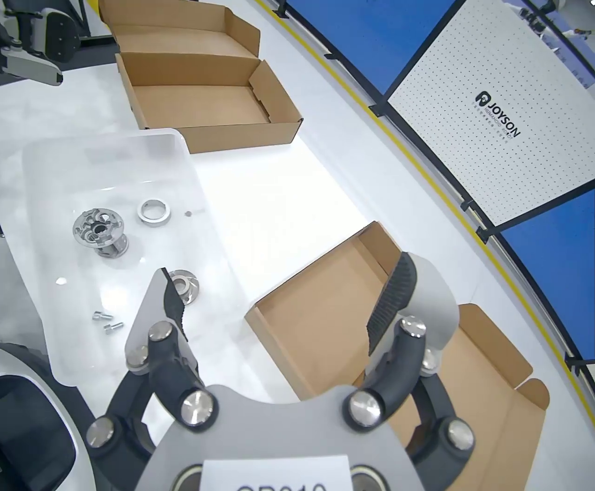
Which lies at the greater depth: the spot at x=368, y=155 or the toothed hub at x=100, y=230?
spot at x=368, y=155
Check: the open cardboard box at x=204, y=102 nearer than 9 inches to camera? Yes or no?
no
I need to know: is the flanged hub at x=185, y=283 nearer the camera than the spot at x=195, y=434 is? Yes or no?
no
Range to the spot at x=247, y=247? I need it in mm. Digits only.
392
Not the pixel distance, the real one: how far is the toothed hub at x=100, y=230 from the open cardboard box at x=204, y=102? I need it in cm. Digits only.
36.6
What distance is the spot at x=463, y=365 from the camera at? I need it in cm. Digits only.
36.1
